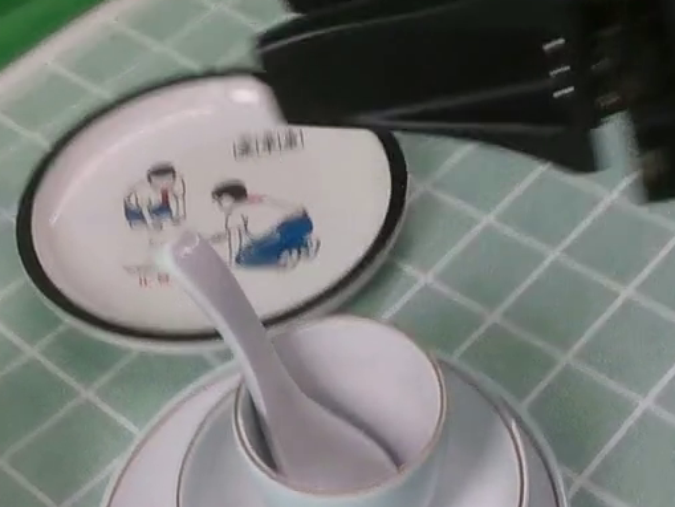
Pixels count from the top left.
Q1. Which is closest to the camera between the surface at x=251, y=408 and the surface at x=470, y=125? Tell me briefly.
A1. Looks like the surface at x=470, y=125.

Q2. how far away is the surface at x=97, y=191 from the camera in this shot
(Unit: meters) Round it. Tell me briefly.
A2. It's about 0.61 m away.

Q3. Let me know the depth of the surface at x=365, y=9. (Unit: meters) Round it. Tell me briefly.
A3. The camera is 0.26 m from the surface at x=365, y=9.

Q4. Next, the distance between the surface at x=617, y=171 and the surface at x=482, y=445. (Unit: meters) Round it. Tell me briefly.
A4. About 0.20 m, straight-line.

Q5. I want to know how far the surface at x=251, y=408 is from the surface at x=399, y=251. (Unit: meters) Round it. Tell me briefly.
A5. Close to 0.18 m.

